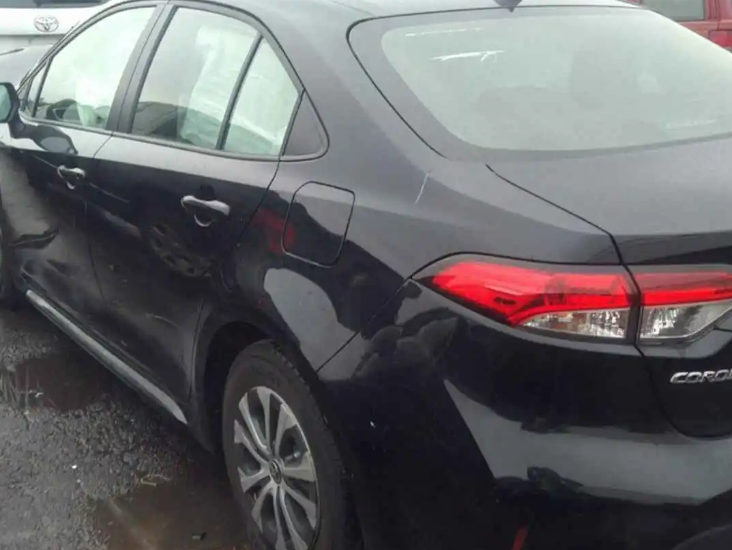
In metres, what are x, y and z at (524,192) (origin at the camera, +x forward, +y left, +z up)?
(2.16, -0.36, 0.18)

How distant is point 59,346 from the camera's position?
16.0 feet

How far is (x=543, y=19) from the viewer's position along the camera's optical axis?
309 cm

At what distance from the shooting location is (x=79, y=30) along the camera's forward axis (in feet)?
13.8

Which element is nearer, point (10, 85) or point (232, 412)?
point (232, 412)

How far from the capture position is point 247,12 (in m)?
3.10

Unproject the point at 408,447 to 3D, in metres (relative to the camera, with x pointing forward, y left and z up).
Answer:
(2.21, -0.10, -0.40)

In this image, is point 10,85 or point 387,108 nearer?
point 387,108

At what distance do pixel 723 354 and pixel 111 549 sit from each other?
2.09 m

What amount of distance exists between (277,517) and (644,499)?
1199mm

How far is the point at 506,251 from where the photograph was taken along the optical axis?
205 centimetres

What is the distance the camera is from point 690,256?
197 cm

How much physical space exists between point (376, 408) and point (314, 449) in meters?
0.35

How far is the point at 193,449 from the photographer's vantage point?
12.5 feet

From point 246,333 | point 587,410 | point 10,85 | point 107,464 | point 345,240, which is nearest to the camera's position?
point 587,410

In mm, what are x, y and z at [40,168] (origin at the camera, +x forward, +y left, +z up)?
(4155, 1352, 440)

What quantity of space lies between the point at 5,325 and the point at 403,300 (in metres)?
3.55

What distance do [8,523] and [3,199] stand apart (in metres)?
1.90

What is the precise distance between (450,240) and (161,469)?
197cm

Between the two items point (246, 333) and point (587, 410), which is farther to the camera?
point (246, 333)

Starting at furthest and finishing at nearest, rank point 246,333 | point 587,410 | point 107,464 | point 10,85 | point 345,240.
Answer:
point 10,85 > point 107,464 > point 246,333 > point 345,240 > point 587,410

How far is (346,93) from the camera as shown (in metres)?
2.60

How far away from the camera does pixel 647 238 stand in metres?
1.98
